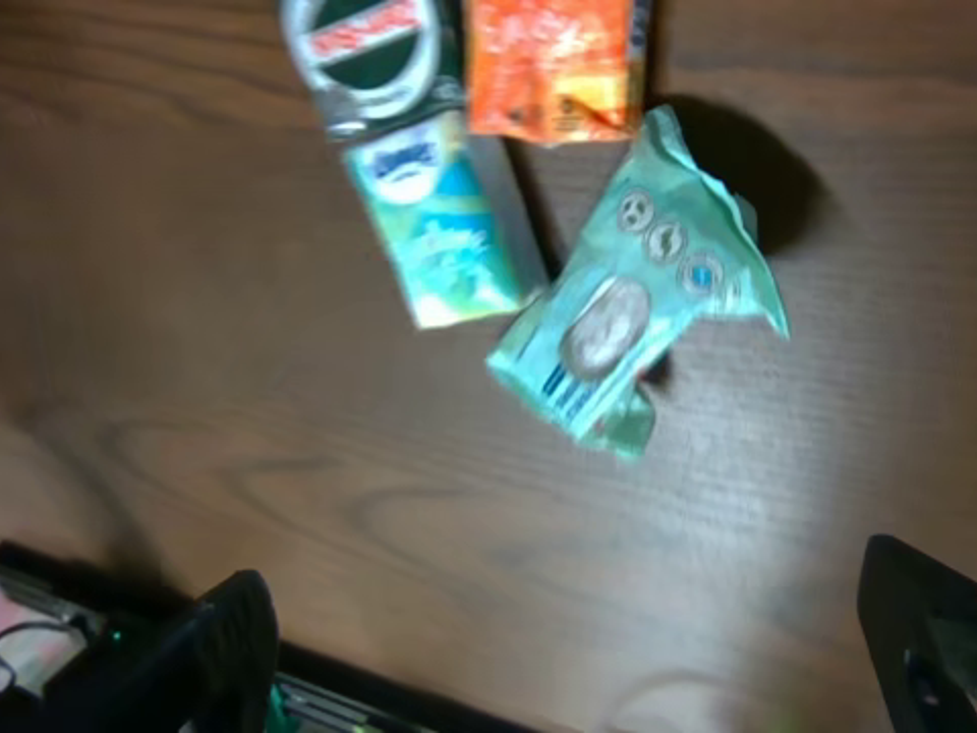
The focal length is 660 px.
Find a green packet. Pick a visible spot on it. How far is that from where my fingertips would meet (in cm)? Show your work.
Where the fingertips would meet: at (544, 606), depth ≈ 9.5 cm
Green packet: at (666, 267), depth ≈ 20.5 cm
Ahead = object depth − fingertip depth = 20.5 − 9.5 = 11.0 cm
Right of the fingertips ≈ 3.8 cm
Down from the fingertips ≈ -6.5 cm
Straight-line distance = √(ahead² + right² + down²) = √(11.0² + 3.8² + (-6.5)²) = 13.3 cm
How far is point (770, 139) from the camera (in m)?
0.207
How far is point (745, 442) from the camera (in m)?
0.265
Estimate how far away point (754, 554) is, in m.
0.291
